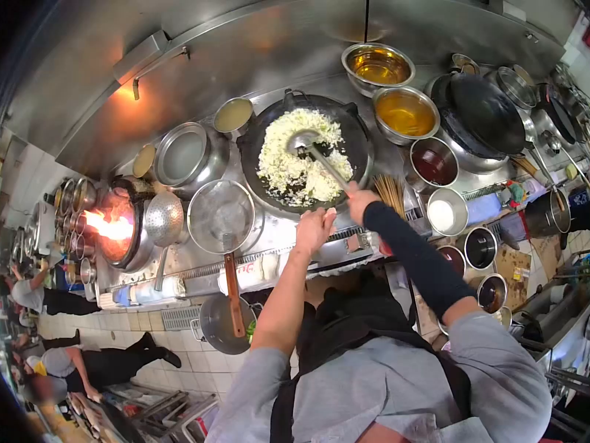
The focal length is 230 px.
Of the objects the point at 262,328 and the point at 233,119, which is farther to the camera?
the point at 233,119

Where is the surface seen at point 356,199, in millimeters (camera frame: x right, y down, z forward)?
(149, -55, 539)

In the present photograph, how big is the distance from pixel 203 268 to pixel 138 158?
0.703 metres

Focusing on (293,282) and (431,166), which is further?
(431,166)

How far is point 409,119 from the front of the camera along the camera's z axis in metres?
0.736

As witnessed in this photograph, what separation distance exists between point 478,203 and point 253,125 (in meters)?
0.972

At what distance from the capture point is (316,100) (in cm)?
79.3

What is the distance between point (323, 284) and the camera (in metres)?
1.607

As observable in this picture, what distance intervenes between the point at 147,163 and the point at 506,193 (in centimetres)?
168.4

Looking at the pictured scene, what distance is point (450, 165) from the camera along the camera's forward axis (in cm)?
67.1

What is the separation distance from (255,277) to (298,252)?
26.2 cm

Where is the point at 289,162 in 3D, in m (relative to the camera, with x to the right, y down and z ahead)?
(-0.025, -0.224, 0.847)

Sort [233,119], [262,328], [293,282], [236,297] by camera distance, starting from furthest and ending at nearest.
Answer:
[233,119] > [236,297] > [293,282] > [262,328]

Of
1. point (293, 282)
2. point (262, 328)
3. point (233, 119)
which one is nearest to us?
point (262, 328)

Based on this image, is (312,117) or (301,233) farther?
(312,117)

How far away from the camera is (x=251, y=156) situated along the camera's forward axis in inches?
31.79

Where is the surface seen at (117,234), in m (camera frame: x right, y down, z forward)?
(-0.925, 0.066, 0.905)

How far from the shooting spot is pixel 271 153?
32.64 inches

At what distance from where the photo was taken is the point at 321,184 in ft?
2.500

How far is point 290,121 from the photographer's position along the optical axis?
800 millimetres

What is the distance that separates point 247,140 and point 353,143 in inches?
15.46

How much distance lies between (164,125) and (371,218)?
54.74 inches

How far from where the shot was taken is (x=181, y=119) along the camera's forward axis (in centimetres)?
121.6
